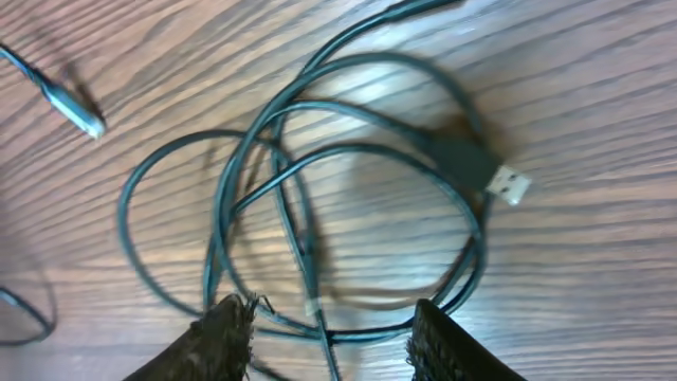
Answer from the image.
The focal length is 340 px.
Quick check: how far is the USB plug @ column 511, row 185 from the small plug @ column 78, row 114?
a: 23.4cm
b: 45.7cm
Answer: a
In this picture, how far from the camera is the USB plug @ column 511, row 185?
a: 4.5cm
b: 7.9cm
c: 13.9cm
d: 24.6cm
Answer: c
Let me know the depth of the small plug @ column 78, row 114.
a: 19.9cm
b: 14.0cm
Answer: a
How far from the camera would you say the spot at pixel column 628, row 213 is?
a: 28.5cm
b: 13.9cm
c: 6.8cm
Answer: b
